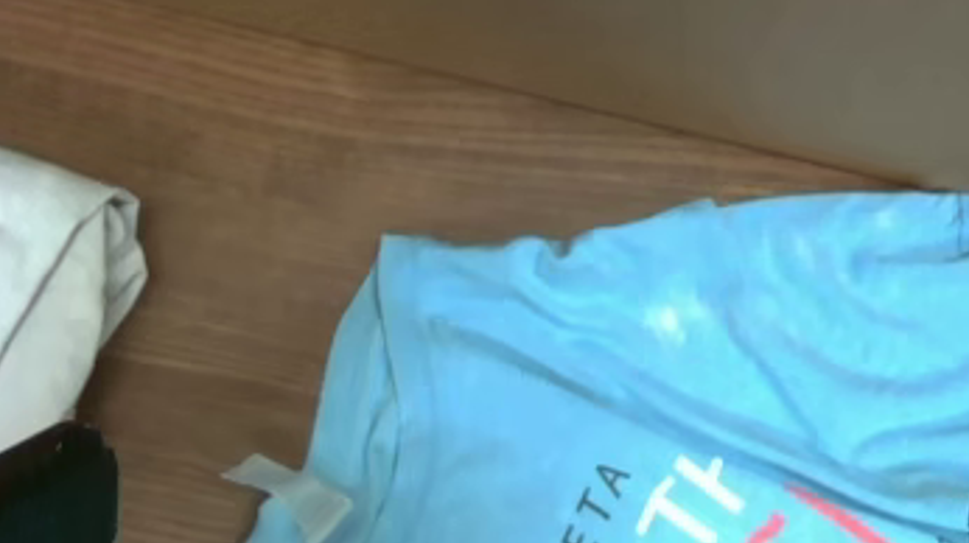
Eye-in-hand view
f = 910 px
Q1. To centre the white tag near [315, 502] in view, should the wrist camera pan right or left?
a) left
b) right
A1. a

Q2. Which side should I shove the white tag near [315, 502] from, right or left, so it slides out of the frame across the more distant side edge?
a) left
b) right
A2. a

